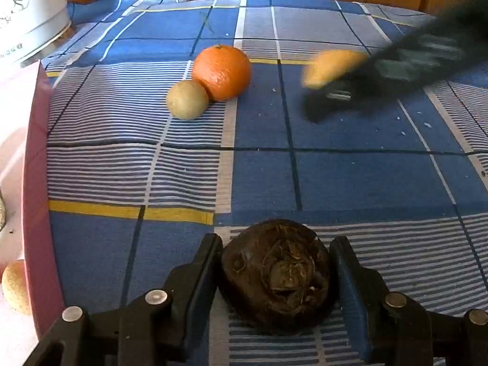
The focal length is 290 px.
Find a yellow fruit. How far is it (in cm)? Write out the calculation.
Location: (186, 98)
Edges: (169, 109), (206, 90)
Size in the image = √((206 - 169)² + (109 - 90)²) = 42 px
Real size ≈ 2.6 cm
Depth = focal length × real size / size in the image = 290 × 2.6 / 42 = 18.0 cm
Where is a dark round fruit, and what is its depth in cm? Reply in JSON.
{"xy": [277, 275], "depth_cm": 9.5}
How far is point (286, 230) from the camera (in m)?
0.106
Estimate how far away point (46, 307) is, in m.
0.073
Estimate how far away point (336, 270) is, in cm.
10.0
